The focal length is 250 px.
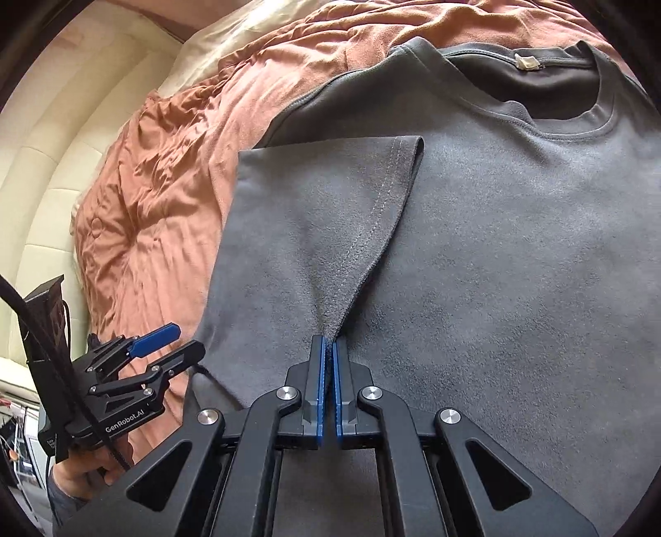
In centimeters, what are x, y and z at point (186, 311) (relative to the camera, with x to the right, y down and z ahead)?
(-14.6, 3.1, 24.0)

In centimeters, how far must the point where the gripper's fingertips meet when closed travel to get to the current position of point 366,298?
3.3

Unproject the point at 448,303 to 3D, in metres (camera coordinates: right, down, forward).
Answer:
(0.055, 0.010, 0.110)

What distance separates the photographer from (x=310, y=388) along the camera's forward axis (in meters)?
0.09

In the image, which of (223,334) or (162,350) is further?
(162,350)

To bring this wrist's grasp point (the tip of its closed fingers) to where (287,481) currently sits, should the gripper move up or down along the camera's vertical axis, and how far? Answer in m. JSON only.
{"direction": "down", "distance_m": 0.078}

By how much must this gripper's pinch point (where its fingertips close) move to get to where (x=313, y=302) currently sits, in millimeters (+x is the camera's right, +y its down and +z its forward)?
(-9, -25, 9)

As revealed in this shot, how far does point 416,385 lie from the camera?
10.7 centimetres

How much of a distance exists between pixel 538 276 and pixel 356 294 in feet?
0.29

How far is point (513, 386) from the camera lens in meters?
0.08

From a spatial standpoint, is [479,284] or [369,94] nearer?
[479,284]

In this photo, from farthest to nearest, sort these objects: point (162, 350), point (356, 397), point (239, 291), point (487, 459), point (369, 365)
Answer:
point (162, 350), point (239, 291), point (369, 365), point (356, 397), point (487, 459)

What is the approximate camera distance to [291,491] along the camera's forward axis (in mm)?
113

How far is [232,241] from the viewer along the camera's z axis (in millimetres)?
193

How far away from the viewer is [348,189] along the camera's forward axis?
0.15 metres

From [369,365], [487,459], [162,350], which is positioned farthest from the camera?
[162,350]

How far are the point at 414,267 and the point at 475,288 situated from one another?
0.105 ft

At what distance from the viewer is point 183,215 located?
1.013ft

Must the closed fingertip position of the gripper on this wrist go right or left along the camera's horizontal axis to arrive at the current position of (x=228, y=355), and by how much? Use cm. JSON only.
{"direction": "left", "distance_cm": 7.0}

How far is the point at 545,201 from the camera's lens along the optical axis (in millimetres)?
94

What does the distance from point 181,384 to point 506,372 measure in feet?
0.83

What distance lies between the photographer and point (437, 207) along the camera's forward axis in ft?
0.41

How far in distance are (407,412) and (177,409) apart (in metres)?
0.23

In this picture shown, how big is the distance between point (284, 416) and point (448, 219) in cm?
11.4

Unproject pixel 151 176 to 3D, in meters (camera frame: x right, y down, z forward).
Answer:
(-0.372, -0.221, 0.424)

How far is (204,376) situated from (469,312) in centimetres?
18.2
